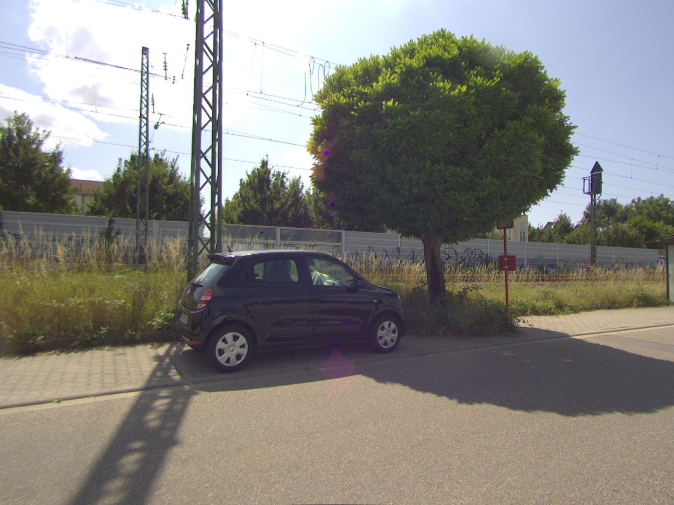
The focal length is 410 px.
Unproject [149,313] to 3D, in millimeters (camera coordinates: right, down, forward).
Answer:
(-3286, 1025, 7289)

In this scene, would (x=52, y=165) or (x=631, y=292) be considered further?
(x=52, y=165)

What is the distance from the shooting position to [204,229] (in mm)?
9501

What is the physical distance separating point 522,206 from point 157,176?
77.6 feet

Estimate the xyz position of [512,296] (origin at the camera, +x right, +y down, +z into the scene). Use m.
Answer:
(5.21, 1.27, 12.32)

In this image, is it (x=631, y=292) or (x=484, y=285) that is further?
(x=631, y=292)

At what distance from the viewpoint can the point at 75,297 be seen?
273 inches

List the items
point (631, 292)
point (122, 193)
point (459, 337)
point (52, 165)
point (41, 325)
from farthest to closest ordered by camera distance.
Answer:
point (122, 193)
point (52, 165)
point (631, 292)
point (459, 337)
point (41, 325)

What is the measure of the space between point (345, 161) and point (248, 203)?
2152cm

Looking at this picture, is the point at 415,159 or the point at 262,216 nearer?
the point at 415,159

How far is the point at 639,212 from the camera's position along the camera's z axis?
233 feet

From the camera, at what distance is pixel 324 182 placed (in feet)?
29.9

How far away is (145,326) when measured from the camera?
711 centimetres

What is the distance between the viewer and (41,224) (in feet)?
71.3

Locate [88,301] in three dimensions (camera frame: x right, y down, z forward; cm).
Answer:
(-407, 78, 681)

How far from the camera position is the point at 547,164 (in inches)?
313

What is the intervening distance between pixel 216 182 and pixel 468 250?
30862 mm

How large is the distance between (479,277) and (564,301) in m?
2.59

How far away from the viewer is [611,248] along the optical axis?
4736cm

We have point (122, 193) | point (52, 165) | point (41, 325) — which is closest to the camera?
point (41, 325)

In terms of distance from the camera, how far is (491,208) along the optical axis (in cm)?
776

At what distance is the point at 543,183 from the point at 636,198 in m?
81.2

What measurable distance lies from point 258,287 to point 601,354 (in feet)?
19.0
